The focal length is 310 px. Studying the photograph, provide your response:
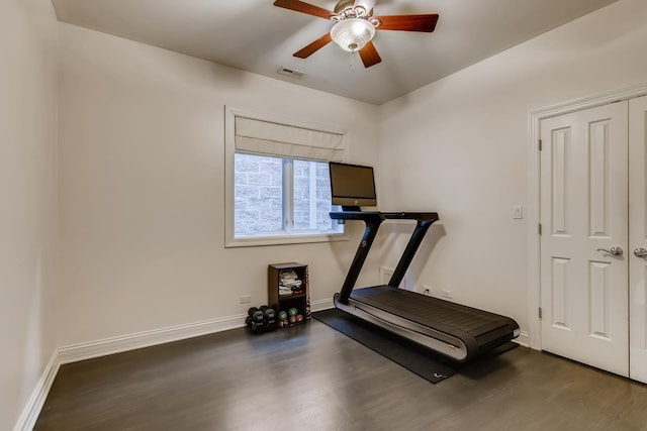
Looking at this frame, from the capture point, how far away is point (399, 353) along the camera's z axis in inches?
105

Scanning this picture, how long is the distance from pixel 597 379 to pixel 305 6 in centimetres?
331

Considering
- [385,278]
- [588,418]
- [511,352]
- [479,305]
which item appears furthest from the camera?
[385,278]

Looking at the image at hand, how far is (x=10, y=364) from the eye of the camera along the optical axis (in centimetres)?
153

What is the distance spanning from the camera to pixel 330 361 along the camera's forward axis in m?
2.54

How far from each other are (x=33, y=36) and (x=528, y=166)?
12.6ft

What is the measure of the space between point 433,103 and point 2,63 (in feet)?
12.0

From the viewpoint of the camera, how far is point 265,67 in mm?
3301

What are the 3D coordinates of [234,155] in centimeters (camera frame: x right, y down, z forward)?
(-96, -64, 331)

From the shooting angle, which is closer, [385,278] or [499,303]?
[499,303]

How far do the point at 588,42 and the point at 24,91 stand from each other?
3.93m

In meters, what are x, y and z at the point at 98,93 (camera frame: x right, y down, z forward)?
(-1.95, -1.06, 2.67)

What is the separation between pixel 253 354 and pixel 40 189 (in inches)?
78.2

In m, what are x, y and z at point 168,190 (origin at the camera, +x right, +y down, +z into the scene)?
(-1.49, -0.24, 2.96)

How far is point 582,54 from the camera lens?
248 cm

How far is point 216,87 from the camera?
10.6 ft

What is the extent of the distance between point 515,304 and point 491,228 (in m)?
0.74

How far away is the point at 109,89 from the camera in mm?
2715

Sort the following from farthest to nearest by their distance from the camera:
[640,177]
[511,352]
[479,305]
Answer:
[479,305] → [511,352] → [640,177]

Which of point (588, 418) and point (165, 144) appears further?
point (165, 144)

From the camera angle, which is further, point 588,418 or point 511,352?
point 511,352

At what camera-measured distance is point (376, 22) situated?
2.09m

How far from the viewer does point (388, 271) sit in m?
4.26
